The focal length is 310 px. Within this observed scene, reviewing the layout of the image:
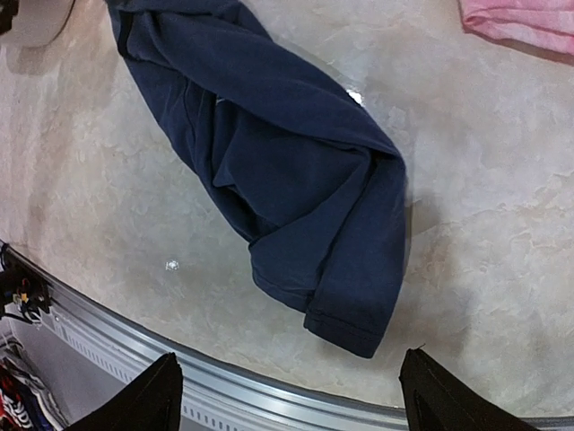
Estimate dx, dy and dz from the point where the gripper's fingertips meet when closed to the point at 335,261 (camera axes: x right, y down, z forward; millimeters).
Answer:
(31, -21, 112)

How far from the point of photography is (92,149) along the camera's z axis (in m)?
0.313

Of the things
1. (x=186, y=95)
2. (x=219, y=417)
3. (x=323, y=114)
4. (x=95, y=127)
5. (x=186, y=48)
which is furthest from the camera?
(x=219, y=417)

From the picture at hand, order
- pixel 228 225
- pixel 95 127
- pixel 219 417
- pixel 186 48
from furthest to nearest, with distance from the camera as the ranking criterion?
pixel 219 417 > pixel 95 127 > pixel 228 225 > pixel 186 48

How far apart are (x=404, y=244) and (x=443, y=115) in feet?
0.346

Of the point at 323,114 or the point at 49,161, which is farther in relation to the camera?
the point at 49,161

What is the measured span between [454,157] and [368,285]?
11.7cm

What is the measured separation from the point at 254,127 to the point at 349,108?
0.232 feet

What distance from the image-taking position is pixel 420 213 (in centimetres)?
22.3

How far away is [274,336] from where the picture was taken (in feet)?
0.922

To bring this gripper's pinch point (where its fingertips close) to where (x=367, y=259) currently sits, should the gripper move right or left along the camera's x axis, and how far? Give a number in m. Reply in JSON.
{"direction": "right", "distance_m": 0.052}

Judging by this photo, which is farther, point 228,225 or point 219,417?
point 219,417

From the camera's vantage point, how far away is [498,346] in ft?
0.715

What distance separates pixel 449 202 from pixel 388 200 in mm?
73

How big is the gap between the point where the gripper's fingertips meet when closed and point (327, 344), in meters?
0.189

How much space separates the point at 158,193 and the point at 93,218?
12.2 centimetres

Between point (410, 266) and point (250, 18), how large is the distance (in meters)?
0.246

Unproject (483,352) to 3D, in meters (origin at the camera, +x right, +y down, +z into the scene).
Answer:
(0.180, 0.127, 0.223)

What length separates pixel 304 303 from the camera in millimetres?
246

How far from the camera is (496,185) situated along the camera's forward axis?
0.200 m

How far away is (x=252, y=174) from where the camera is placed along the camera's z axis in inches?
7.78

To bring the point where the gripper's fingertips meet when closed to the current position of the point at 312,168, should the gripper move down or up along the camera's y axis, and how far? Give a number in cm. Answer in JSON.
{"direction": "up", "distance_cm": 8.1}

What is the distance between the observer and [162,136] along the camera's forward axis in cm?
27.8

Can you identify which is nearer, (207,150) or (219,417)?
(207,150)

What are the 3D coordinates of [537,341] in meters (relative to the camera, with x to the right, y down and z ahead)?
(0.235, 0.120, 0.205)

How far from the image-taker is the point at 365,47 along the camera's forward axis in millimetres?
210

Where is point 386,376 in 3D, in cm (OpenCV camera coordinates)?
(9.3, 15.5, 25.5)
